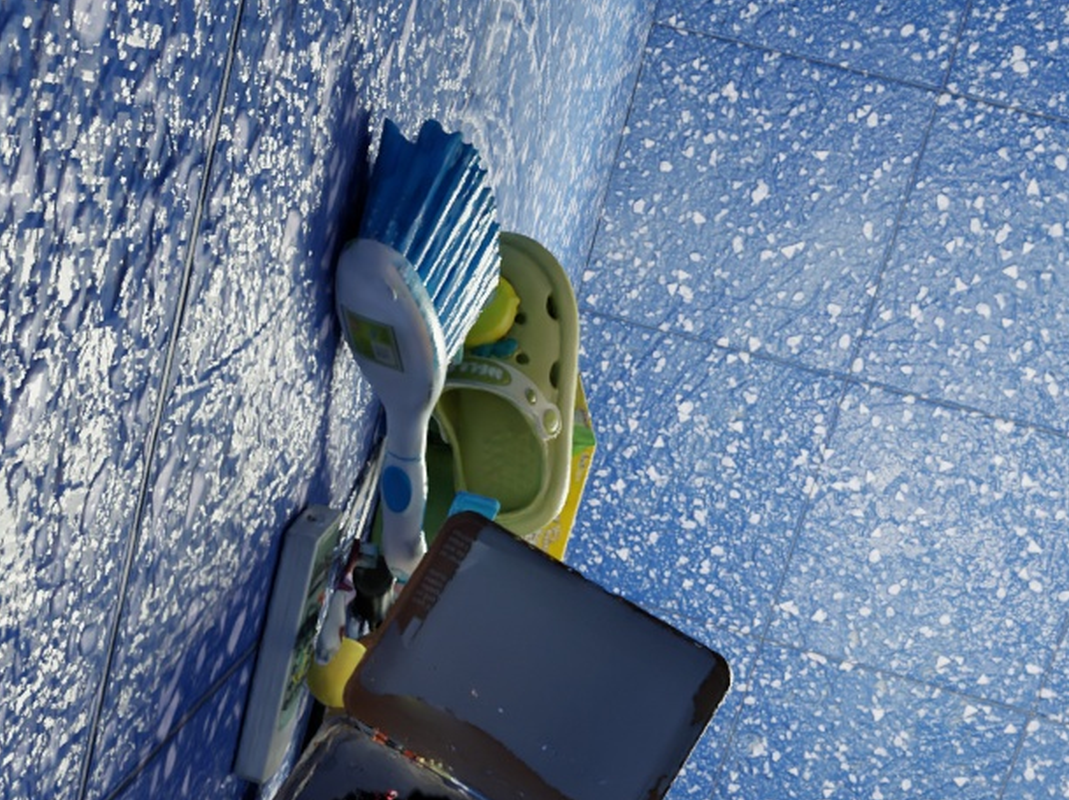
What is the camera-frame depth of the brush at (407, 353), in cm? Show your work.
Edges: (487, 170), (383, 560)
Physical size parallel to the image plane ~ 20.0 cm
Apparent size = sqrt((487 - 383)**2 + (560 - 170)**2) = 404 px
Focal length ~ 1610 px
Distance = focal length * physical size / apparent size = 1610 * 20.0 / 404 = 79.7 cm
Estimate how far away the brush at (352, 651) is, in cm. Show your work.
Edges: (479, 494), (315, 700)
Physical size parallel to the image plane ~ 16.3 cm
Apparent size = sqrt((479 - 315)**2 + (700 - 494)**2) = 263 px
Distance = focal length * physical size / apparent size = 1610 * 16.3 / 263 = 99.8 cm
